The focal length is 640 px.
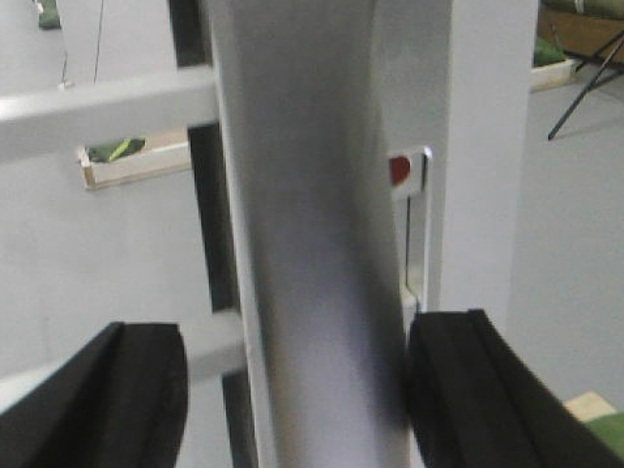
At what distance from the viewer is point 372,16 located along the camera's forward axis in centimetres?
10.7

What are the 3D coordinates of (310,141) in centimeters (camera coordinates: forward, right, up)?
(10.7, 0.0, 1.5)

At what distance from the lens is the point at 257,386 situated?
12.0cm

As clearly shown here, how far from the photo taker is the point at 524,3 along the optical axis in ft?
0.845

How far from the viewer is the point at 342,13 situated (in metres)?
0.103

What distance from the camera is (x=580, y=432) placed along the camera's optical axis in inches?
3.51

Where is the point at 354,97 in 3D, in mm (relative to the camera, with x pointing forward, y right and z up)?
(109, 7, 23)

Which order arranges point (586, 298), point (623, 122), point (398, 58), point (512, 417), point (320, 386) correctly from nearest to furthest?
point (512, 417), point (320, 386), point (398, 58), point (586, 298), point (623, 122)

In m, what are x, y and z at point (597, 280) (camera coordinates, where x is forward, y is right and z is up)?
(1.759, 0.755, -0.121)

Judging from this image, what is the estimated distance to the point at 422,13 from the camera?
10.14 inches

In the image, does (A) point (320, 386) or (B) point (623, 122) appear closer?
(A) point (320, 386)

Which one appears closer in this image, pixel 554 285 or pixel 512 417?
pixel 512 417

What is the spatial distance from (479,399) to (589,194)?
2272 mm

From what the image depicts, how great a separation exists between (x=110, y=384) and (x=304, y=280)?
0.036 metres

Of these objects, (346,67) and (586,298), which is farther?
(586,298)

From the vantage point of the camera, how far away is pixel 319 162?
10.9 centimetres

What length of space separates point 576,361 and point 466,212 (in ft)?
4.401

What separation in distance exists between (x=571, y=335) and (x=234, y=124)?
161.7cm

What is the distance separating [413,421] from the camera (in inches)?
4.64

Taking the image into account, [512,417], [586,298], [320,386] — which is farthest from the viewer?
[586,298]

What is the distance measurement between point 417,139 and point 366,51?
17.2 centimetres

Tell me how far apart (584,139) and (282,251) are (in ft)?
8.942

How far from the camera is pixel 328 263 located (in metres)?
0.113
